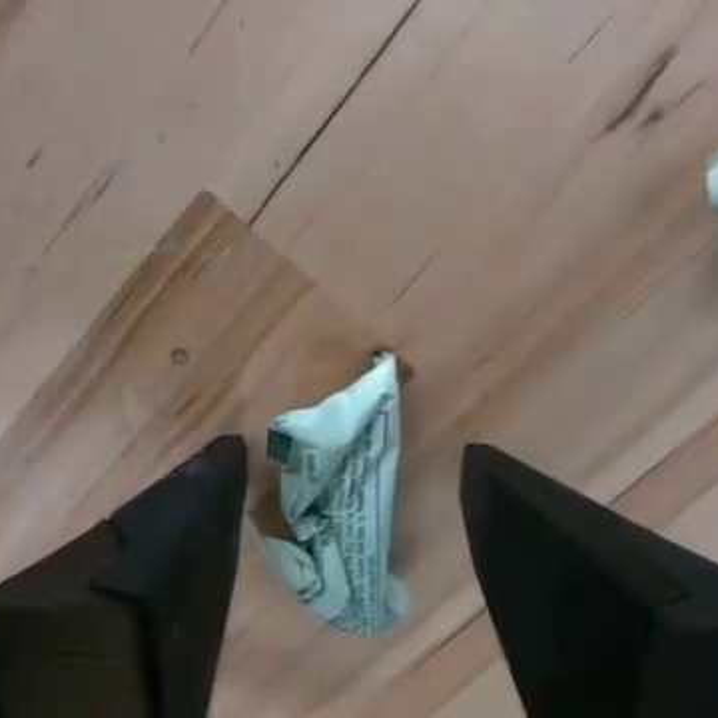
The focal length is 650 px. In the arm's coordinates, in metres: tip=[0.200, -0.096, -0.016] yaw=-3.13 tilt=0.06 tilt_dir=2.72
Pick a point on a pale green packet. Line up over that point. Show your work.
Pale green packet: pixel (334, 439)
Where the gripper would land: (361, 476)
Gap right in the image ≈ -0.007 m
Gap up in the image ≈ 0.015 m
Image right, in the arm's axes = (cos(yaw), sin(yaw)) = (cos(-3.13), sin(-3.13)) = (-1.000, -0.012)
Image up, in the arm's axes = (-sin(yaw), cos(yaw)) = (0.012, -1.000)
Move = gap right * image right + gap up * image up = -0.007 * (-1.000, -0.012) + 0.015 * (0.012, -1.000) = (0.007, -0.015) m
Goal = tip + move = (0.200, -0.096) + (0.007, -0.015) = (0.207, -0.111) m
Length of the move = sqrt(0.007^2 + (-0.015)^2) = 0.017 m
Already lined up (within 0.02 m)? 0.017 < 0.02, so yes
